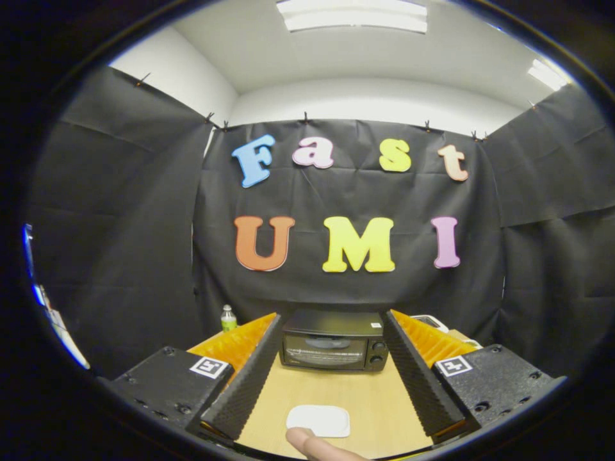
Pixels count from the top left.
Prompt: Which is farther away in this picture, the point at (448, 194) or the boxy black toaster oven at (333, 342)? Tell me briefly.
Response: Looks like the point at (448, 194).

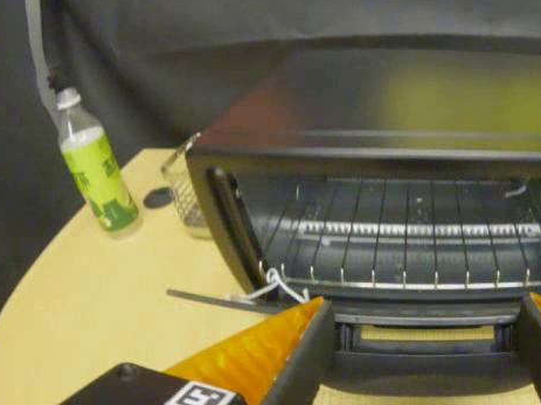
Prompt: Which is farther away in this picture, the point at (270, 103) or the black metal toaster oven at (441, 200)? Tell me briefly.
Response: Looks like the black metal toaster oven at (441, 200).

